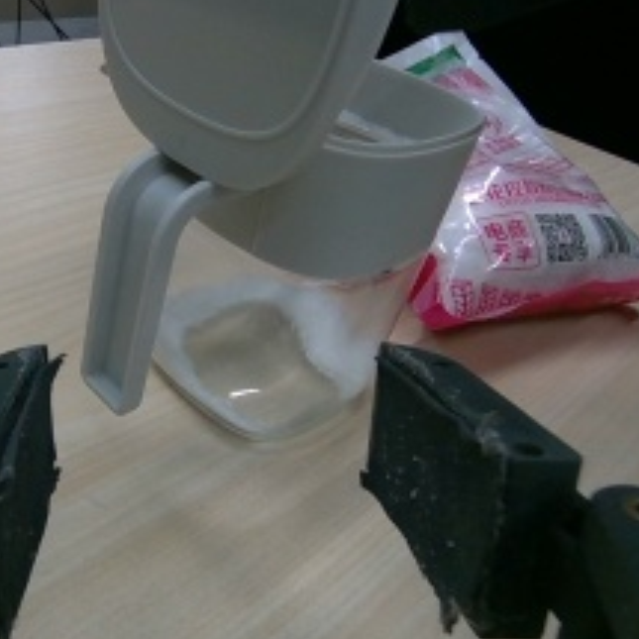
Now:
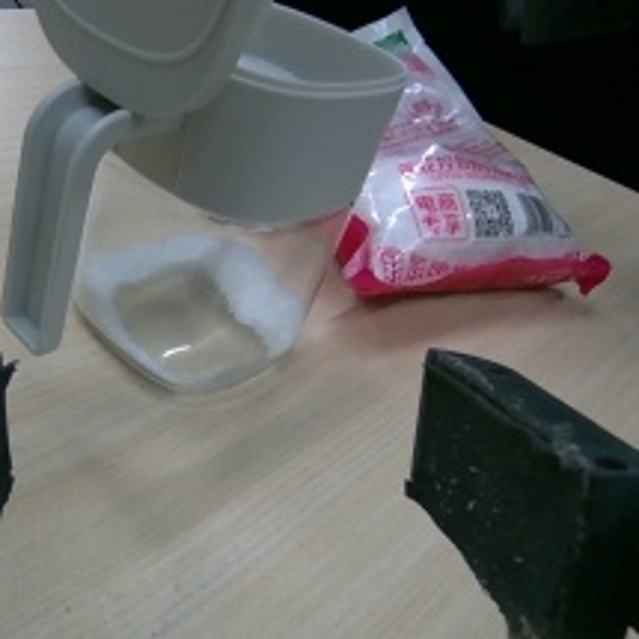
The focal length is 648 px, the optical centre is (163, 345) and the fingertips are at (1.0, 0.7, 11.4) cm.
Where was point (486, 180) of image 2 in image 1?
[557, 203]
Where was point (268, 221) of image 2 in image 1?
[346, 276]
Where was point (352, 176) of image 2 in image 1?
[427, 226]
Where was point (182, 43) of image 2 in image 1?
[274, 121]
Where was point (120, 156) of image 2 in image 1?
[199, 220]
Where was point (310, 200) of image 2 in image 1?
[387, 254]
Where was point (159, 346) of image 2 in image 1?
[228, 388]
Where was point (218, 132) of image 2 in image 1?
[298, 194]
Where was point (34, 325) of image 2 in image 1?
[115, 385]
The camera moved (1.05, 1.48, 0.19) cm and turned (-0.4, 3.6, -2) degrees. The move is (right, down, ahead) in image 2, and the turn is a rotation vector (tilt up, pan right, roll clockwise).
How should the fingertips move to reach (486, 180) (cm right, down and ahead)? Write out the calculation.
Match in image 1: (557, 203)
Lens distortion: small
With the camera's turn undone = (557, 203) rotated by (0.4, -3.6, 2) degrees = (508, 216)
Disparity in y = 216 - 180 = 36 px
Pixels from centre = 216 - 345 = -129 px
Depth = (focal length * move down - pixels from centre * move ahead) / disparity = (648 * 1.48 - (-129) * 0.19) / 36 = (959.04 - (-24.51)) / 36 = 983.55 / 36 = 27.3 cm
Right of the camera = (x - centre x) * depth / focal length = (486 - 163) * 27.3 / 648 = 13.6 cm
Down from the camera = (y - centre y) * depth / focal length = (180 - 345) * 27.3 / 648 = -7.0 cm
Offset = (right, down, depth) - fingertips = (13.6, -7.0, 27.3) - (1.0, 0.7, 11.4) = (12.6, -7.7, 15.9) cm
Would the fingertips close on that exact spot? no
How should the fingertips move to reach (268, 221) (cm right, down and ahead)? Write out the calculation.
Match in image 1: (346, 276)
Lens distortion: small
With the camera's turn undone = (346, 276) rotated by (0.4, -3.6, 2) degrees = (305, 278)
Disparity in y = 278 - 221 = 57 px
Pixels from centre = 278 - 345 = -67 px
Depth = (focal length * move down - pixels from centre * move ahead) / disparity = (648 * 1.48 - (-67) * 0.19) / 57 = (959.04 - (-12.73)) / 57 = 971.77 / 57 = 17.0 cm
Right of the camera = (x - centre x) * depth / focal length = (268 - 163) * 17.0 / 648 = 2.8 cm
Down from the camera = (y - centre y) * depth / focal length = (221 - 345) * 17.0 / 648 = -3.3 cm
Offset = (right, down, depth) - fingertips = (2.8, -3.3, 17.0) - (1.0, 0.7, 11.4) = (1.8, -4.0, 5.6) cm
Would the fingertips close on that exact spot? no
